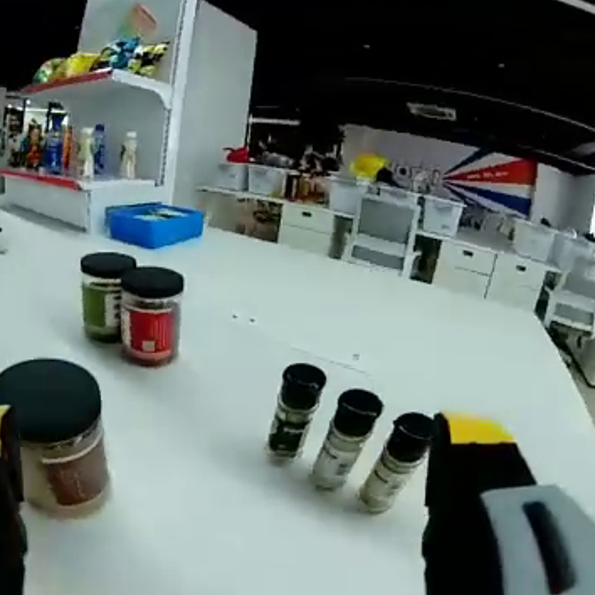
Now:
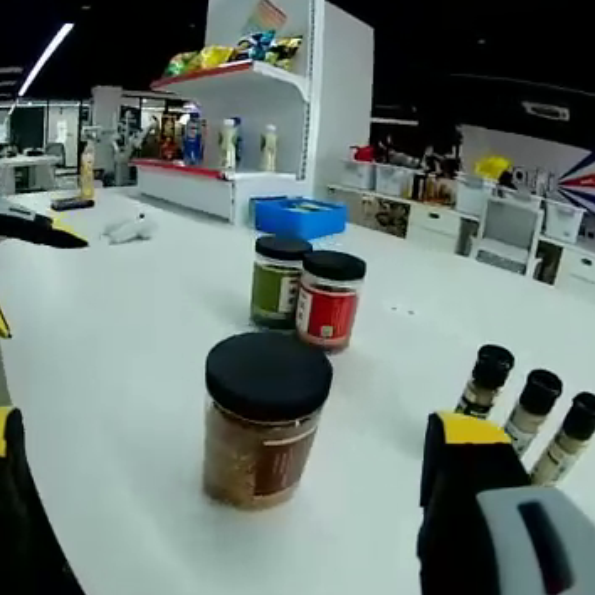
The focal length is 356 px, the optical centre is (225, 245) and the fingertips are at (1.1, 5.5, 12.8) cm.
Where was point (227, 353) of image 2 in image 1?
[6, 381]
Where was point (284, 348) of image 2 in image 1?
[64, 373]
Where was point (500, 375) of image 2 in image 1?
[310, 396]
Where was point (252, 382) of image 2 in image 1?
[25, 407]
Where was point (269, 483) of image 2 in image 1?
[69, 495]
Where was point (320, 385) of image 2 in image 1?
[86, 408]
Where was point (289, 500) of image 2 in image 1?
[103, 508]
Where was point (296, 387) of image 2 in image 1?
[64, 410]
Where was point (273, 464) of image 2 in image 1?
[61, 479]
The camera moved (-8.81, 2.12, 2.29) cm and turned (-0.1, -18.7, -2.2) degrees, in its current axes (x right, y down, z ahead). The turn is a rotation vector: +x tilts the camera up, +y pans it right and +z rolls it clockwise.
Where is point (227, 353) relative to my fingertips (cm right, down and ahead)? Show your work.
Match in image 1: (6, 381)
Lens distortion: too large to triangulate
Depth by eye ≈ 23.4 cm
Right of the camera ≈ 0.1 cm
Down from the camera ≈ 7.3 cm
From the fingertips = (right, down, depth) − fingertips = (0.1, 7.3, 23.4) − (1.1, 5.5, 12.8) = (-1.0, 1.8, 10.6) cm
If I closed now, would that point be between the fingertips? no
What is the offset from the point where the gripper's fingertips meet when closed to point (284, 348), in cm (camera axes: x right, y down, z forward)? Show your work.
Match in image 1: (64, 373)
Lens distortion: too large to triangulate
Depth by eye ≈ 24.3 cm
Right of the camera ≈ 4.2 cm
Down from the camera ≈ 7.3 cm
From the fingertips = (right, down, depth) − fingertips = (4.2, 7.3, 24.3) − (1.1, 5.5, 12.8) = (3.1, 1.8, 11.5) cm
If I closed now, would that point be between the fingertips? no
